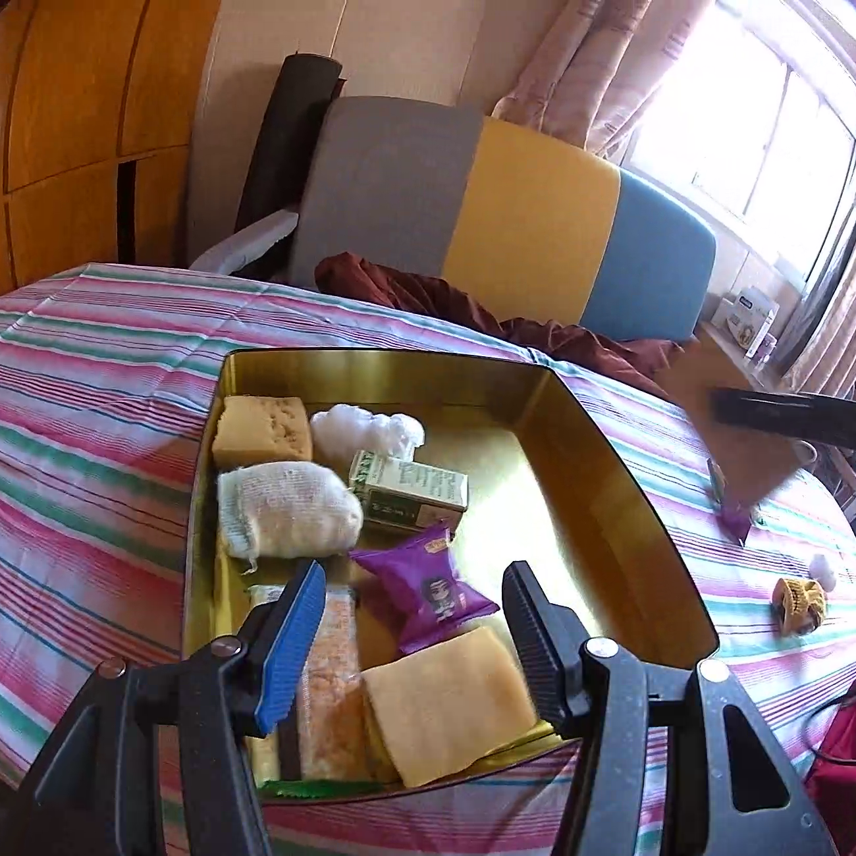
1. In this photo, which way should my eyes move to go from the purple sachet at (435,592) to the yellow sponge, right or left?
left
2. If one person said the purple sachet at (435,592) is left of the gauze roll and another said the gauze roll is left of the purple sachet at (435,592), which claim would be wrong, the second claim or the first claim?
the first claim
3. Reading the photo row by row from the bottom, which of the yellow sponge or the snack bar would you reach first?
the snack bar
